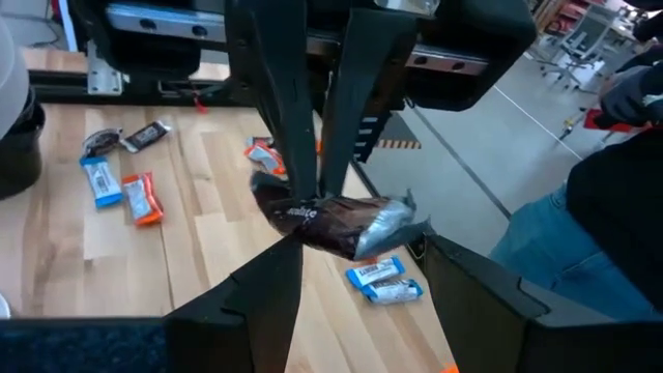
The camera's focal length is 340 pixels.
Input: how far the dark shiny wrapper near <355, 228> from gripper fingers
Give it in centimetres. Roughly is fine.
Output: 2 cm
